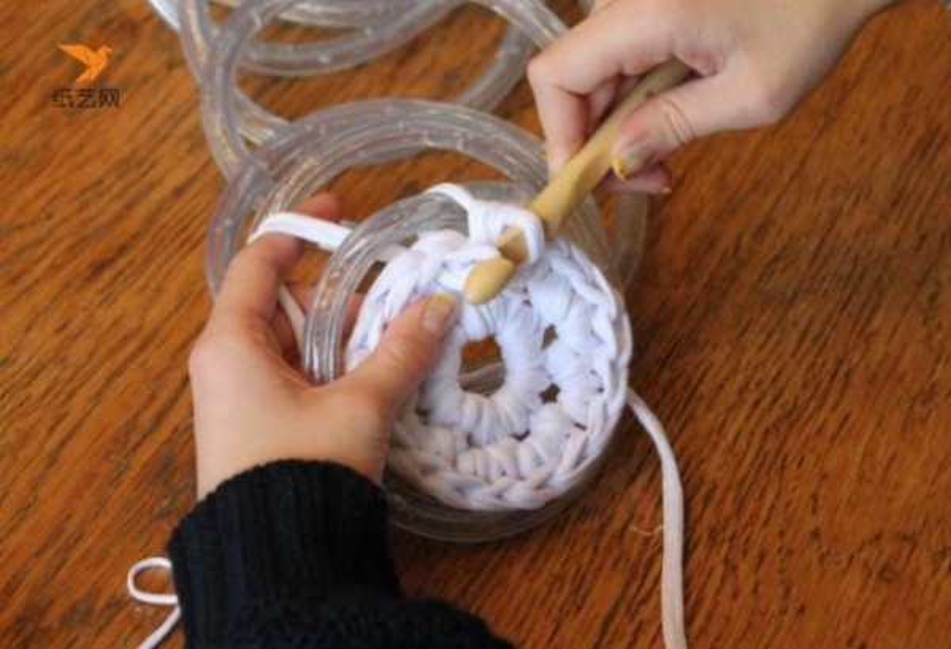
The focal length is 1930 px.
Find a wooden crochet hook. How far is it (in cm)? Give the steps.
Position in the image: (568, 188)
Edges: (469, 302), (676, 61)
Size in the image = sqrt((676 - 469)^2 + (302 - 61)^2) = 318 px
True size ≈ 12.5 cm
Distance from the camera = focal length * true size / size in the image = 1930 * 12.5 / 318 = 75.9 cm
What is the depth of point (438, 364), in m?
0.764
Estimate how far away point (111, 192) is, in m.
0.867
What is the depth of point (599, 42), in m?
0.747
